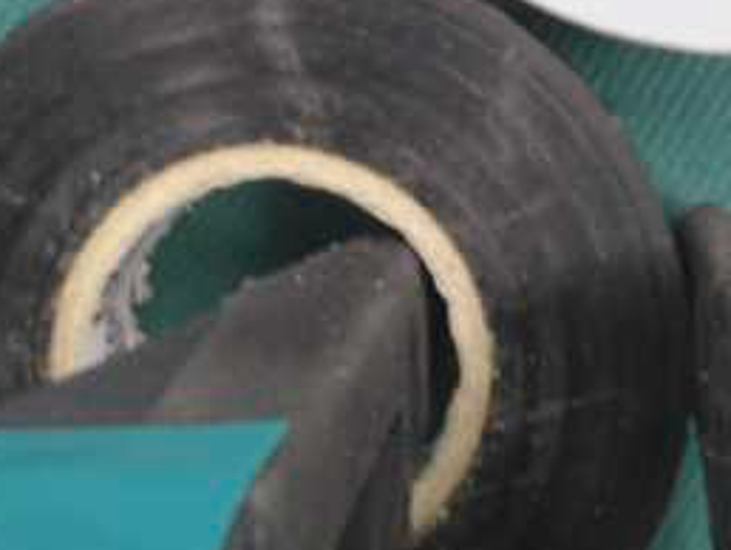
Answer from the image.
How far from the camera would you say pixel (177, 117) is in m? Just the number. 0.139
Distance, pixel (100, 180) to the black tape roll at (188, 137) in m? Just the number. 0.008
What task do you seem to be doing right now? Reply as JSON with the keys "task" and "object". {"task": "reaching for or grasping a roll of tape", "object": "black tape roll"}
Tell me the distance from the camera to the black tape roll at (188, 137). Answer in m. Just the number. 0.139
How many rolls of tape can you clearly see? I can clearly see one roll of tape.
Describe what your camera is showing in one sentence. A close, slightly blurry view shows a black roll of tape with a cream-coloured core on a green textured surface, with a dark gripper part and a flat teal shape in front of it.
